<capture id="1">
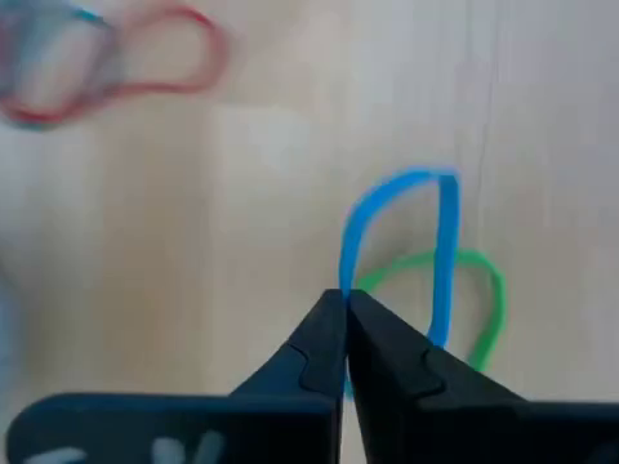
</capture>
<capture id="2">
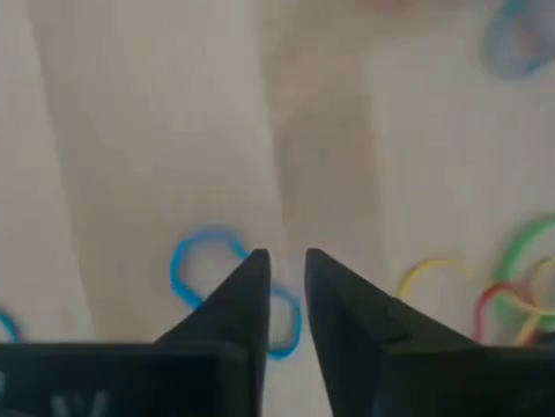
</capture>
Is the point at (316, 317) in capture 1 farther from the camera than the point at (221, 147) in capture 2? nope
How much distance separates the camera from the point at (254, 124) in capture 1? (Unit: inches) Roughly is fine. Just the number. 6
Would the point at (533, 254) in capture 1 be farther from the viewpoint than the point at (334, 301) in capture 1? yep
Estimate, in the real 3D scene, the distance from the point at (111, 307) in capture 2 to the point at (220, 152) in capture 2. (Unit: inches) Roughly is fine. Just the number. 3
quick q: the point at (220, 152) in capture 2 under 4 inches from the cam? nope
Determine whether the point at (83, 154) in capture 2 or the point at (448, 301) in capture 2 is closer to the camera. point at (83, 154) in capture 2
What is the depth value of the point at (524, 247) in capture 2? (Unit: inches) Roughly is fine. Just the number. 8
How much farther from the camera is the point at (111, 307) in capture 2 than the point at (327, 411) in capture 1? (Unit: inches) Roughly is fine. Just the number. 5
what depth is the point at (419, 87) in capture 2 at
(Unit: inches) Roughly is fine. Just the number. 7
